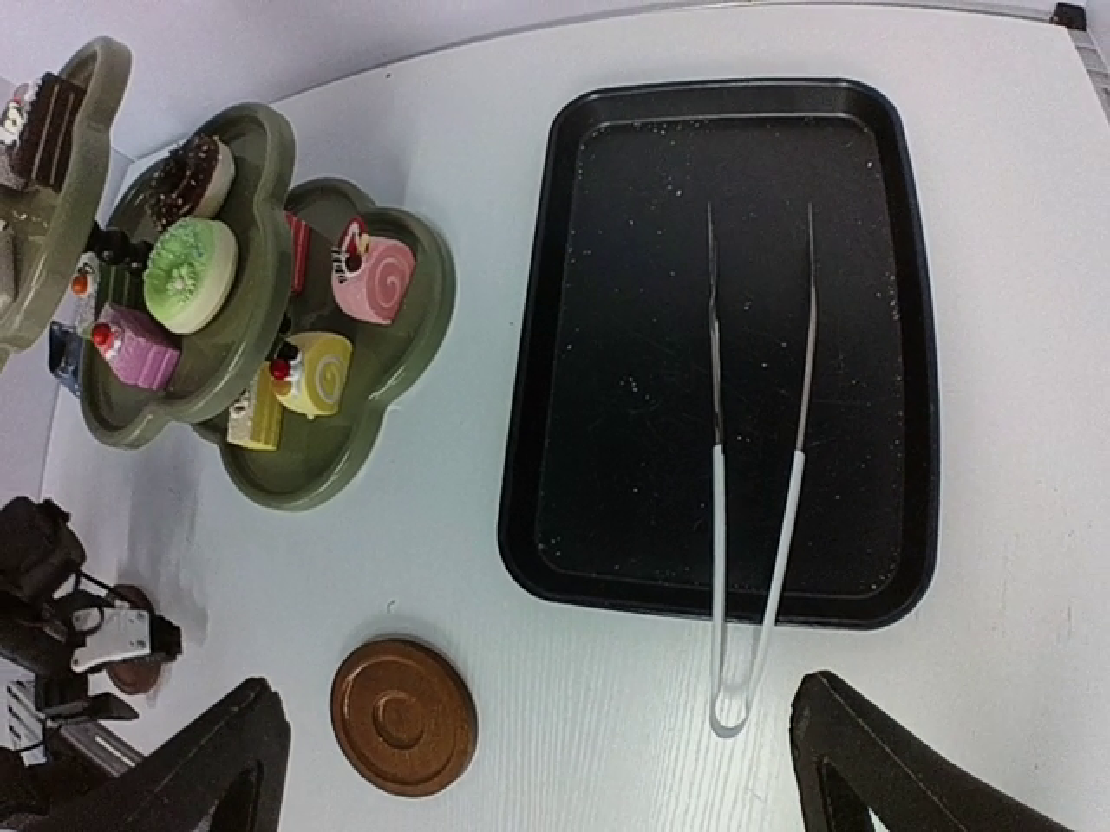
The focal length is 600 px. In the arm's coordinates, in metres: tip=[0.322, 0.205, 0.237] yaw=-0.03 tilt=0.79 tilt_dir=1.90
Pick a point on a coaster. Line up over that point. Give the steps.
Coaster: pixel (403, 715)
Where the gripper would land: (683, 619)
Gap right in the picture: about -0.182 m
Gap up in the picture: about -0.068 m
Picture right, in the arm's axes = (cos(yaw), sin(yaw)) = (cos(-0.03), sin(-0.03)) = (1.000, -0.030)
Picture up, in the arm's axes = (-sin(yaw), cos(yaw)) = (0.030, 1.000)
Move = gap right * picture right + gap up * picture up = -0.182 * (1.000, -0.030) + (-0.068) * (0.030, 1.000) = (-0.184, -0.063) m
Target = tip + move = (0.322, 0.205) + (-0.184, -0.063) = (0.138, 0.142) m
Length of the move = sqrt((-0.184)^2 + (-0.063)^2) = 0.194 m
Lined up before moving (within 0.02 m)? 0.194 >= 0.02, so no
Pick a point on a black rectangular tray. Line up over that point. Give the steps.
Black rectangular tray: pixel (642, 347)
Where the gripper would land: (683, 619)
Gap right in the picture: about -0.017 m
Gap up in the picture: about 0.159 m
Picture right, in the arm's axes = (cos(yaw), sin(yaw)) = (cos(-0.03), sin(-0.03)) = (1.000, -0.030)
Picture up, in the arm's axes = (-sin(yaw), cos(yaw)) = (0.030, 1.000)
Move = gap right * picture right + gap up * picture up = -0.017 * (1.000, -0.030) + 0.159 * (0.030, 1.000) = (-0.012, 0.160) m
Target = tip + move = (0.322, 0.205) + (-0.012, 0.160) = (0.310, 0.365) m
Length of the move = sqrt((-0.012)^2 + 0.160^2) = 0.160 m
Lined up before moving (within 0.02 m)? 0.160 >= 0.02, so no
